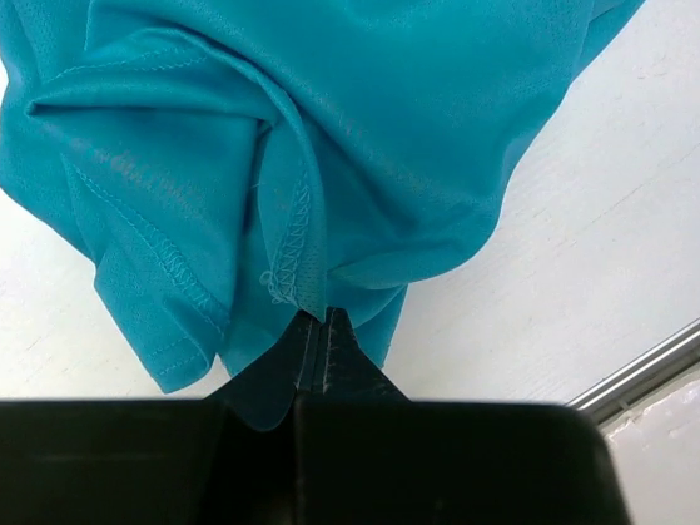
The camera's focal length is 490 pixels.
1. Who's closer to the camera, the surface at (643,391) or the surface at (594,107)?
the surface at (594,107)
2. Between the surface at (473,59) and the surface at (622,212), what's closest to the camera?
the surface at (473,59)
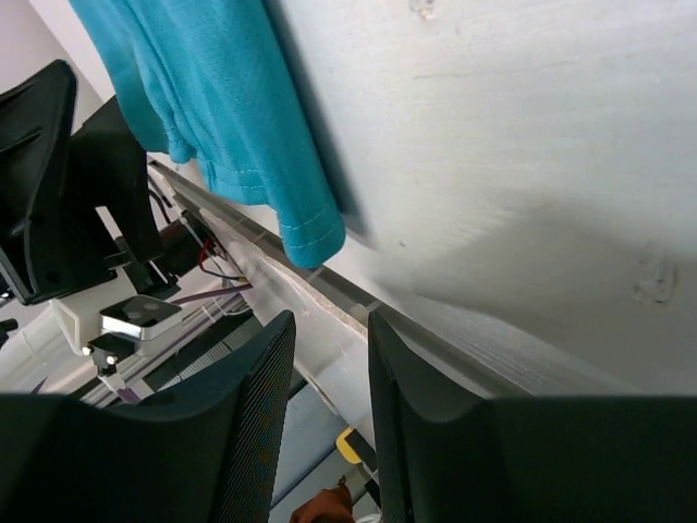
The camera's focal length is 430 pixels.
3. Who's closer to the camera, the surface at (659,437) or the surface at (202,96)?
the surface at (659,437)
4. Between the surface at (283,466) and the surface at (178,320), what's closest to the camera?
the surface at (178,320)
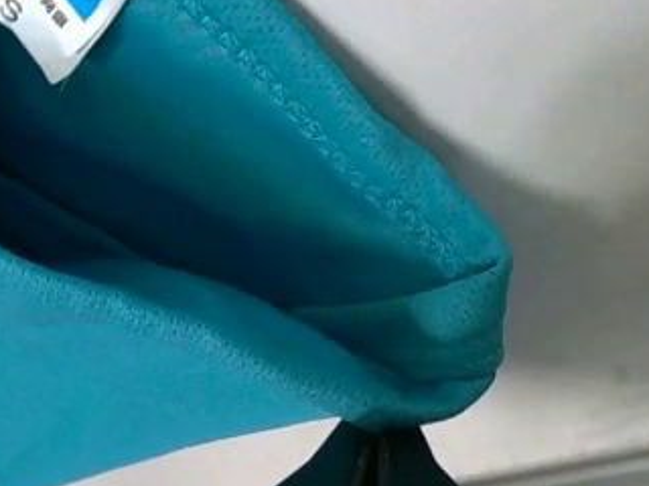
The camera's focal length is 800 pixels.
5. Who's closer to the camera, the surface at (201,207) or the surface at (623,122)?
the surface at (623,122)
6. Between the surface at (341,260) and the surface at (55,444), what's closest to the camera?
the surface at (341,260)
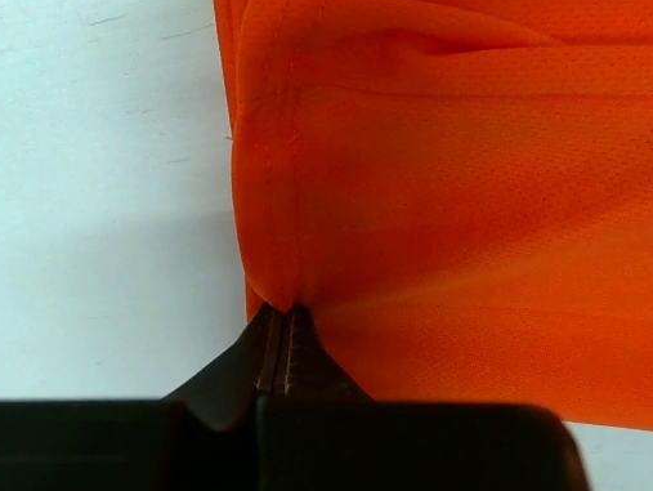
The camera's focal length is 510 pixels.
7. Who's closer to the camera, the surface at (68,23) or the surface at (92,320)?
the surface at (68,23)
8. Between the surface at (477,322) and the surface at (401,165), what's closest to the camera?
the surface at (401,165)
